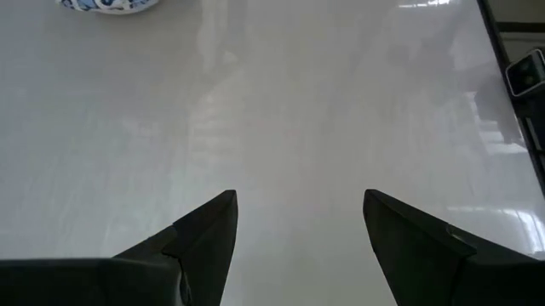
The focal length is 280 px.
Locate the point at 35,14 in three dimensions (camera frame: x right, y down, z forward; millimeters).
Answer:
(-332, -195, 378)

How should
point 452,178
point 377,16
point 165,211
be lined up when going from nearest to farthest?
point 165,211 → point 452,178 → point 377,16

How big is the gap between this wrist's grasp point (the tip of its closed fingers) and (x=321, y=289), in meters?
0.204

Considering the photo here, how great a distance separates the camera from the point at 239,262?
0.277 meters

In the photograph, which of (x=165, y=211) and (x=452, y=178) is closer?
(x=165, y=211)

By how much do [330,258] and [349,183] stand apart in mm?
89

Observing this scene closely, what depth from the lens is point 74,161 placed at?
0.301 meters

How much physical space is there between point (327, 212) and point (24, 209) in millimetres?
314

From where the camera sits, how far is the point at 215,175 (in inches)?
12.26

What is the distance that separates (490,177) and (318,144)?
0.226m

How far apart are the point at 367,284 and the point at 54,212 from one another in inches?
12.92

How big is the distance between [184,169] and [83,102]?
0.156 metres

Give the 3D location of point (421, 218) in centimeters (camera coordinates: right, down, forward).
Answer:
(4.2, 1.8, 7.9)

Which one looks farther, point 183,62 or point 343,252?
point 183,62

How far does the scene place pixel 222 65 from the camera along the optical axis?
37.4 centimetres

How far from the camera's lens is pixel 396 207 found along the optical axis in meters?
0.087

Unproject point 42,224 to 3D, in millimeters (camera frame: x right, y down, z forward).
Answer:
(-232, 69, 272)

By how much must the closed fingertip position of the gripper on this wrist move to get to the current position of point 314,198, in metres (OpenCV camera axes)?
(0.034, 0.029, 0.203)

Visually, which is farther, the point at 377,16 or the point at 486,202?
the point at 377,16

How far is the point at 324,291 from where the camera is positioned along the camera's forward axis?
273 mm

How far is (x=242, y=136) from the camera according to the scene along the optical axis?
13.17 inches

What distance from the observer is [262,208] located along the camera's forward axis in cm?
30.2

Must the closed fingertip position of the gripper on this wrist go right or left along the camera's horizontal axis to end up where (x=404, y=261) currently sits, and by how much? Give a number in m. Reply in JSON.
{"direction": "right", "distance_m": 0.027}

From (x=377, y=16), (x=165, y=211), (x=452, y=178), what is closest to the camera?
(x=165, y=211)

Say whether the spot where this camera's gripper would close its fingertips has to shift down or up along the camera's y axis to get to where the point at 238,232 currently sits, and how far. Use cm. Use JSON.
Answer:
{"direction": "down", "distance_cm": 6.1}

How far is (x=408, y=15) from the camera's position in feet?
1.451

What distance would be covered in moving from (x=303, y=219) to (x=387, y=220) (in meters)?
0.221
